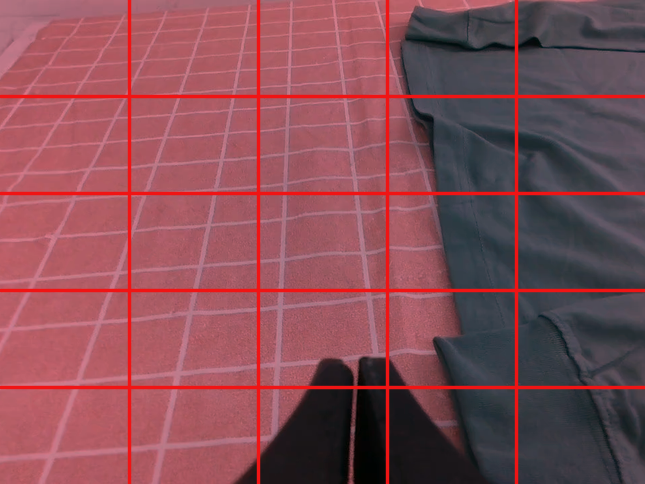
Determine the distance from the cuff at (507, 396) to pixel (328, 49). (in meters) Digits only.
0.422
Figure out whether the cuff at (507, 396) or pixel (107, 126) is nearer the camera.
cuff at (507, 396)
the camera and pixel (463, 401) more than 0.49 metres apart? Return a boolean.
false
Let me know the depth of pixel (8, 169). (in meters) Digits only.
0.458
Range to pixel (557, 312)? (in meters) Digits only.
0.295
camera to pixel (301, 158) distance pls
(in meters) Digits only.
0.440
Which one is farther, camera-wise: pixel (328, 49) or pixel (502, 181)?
pixel (328, 49)
